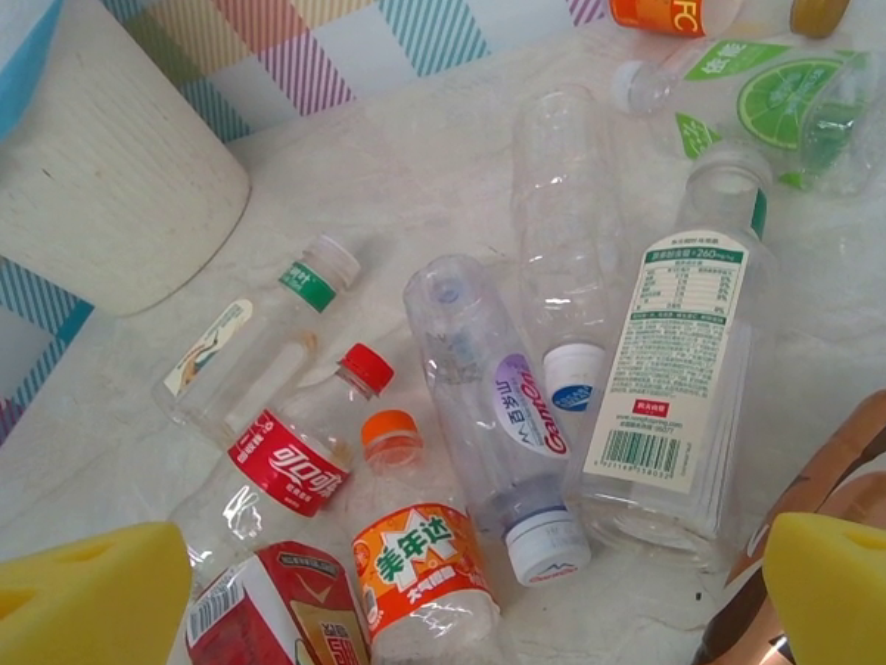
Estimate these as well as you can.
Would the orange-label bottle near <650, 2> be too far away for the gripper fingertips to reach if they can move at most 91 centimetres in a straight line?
No
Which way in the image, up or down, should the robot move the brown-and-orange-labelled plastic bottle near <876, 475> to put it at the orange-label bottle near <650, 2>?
Up
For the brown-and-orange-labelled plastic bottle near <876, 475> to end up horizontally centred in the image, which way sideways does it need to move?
Left
